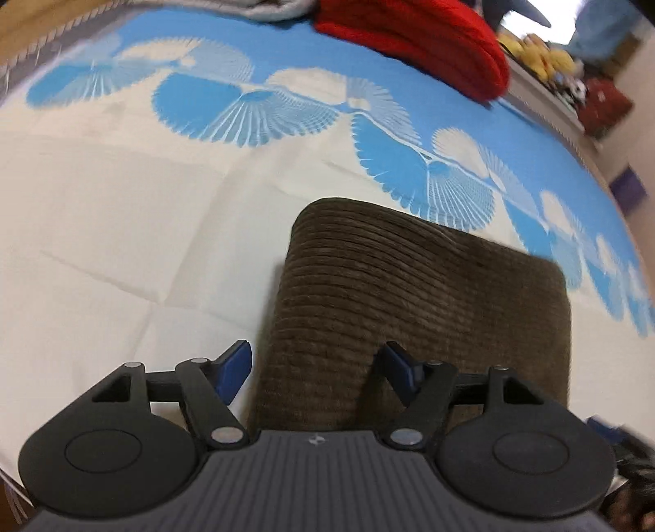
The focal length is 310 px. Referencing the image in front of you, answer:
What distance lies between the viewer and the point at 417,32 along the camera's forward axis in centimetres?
55.0

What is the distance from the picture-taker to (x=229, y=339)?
219 millimetres

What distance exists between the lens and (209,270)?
0.24 meters

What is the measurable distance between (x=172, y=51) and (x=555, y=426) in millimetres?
634

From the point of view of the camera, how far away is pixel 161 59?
14.29 inches

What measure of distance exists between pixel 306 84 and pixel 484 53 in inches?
20.88

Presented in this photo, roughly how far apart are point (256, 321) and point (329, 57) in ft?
1.84

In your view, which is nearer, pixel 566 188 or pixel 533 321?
pixel 533 321

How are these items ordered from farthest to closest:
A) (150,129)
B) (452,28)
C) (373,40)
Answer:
(373,40)
(452,28)
(150,129)

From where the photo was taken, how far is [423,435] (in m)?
0.06

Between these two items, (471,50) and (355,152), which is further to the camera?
(471,50)

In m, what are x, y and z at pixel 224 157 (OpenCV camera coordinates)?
(-0.103, -0.126, 0.299)

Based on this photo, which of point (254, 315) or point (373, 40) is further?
point (373, 40)

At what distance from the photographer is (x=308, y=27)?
0.59 meters

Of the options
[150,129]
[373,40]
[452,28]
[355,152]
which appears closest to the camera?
[150,129]

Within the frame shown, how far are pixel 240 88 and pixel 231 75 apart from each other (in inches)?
1.90

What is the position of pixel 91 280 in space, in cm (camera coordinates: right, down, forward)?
(-18.9, 0.5, 19.9)

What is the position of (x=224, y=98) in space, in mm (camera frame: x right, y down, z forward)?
(-130, -239, 349)

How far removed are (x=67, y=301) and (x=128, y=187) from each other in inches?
4.95

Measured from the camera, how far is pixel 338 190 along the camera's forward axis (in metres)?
0.33

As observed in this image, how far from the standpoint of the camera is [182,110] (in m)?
0.32

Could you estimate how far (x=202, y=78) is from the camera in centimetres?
36.1

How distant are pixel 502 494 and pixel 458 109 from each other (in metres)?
0.77
